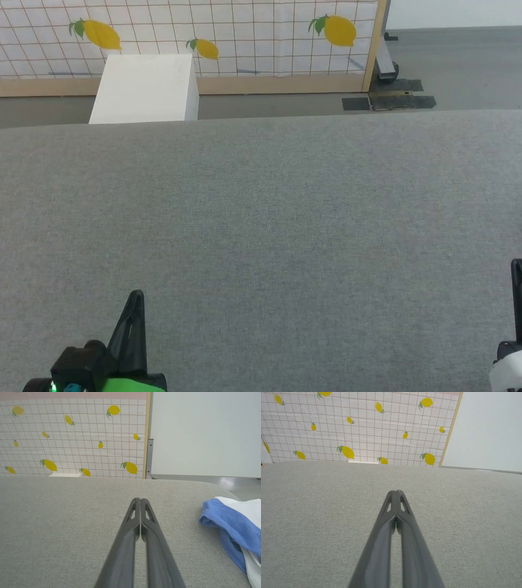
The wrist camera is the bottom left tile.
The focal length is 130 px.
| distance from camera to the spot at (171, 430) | 95.8 centimetres. |
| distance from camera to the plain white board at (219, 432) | 94.1 centimetres. |
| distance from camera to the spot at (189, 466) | 109.0 centimetres. |
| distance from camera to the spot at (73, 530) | 25.2 centimetres. |
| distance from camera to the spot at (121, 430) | 82.8 centimetres. |
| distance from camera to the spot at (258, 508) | 27.8 centimetres. |
